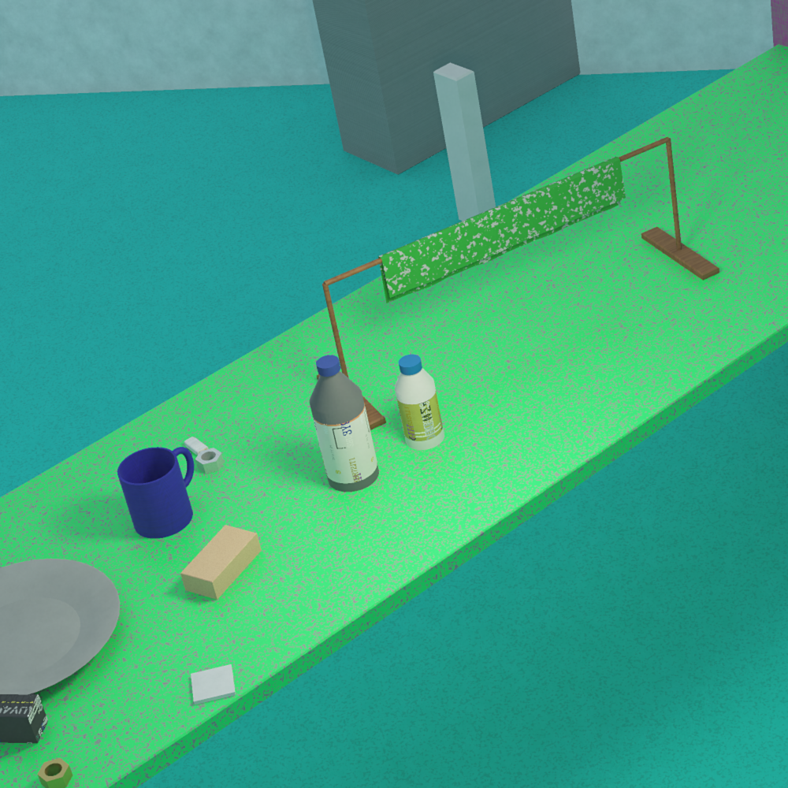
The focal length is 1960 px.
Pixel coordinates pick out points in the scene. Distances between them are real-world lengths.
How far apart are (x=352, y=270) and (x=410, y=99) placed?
195.5 centimetres

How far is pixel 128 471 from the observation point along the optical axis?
2591 mm

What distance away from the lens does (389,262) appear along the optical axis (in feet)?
8.777

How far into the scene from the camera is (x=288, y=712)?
3188 mm

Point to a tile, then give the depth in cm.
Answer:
[213,684], 232.3 cm

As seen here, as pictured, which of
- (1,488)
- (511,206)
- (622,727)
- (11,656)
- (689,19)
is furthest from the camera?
(689,19)

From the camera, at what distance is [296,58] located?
505.0 centimetres

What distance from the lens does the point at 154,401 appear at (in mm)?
4000

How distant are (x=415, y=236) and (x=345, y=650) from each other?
133.3cm

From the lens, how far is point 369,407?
272.3cm

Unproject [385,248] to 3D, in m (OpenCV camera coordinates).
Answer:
(-0.018, -0.322, 4.341)

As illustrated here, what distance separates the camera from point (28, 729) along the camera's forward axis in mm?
2286

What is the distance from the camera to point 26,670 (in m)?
2.402

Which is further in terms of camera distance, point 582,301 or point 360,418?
point 582,301

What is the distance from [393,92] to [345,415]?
82.92 inches

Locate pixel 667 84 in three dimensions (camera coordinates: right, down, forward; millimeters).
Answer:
(661, -749, 4749)

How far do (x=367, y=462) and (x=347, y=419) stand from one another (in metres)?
0.079
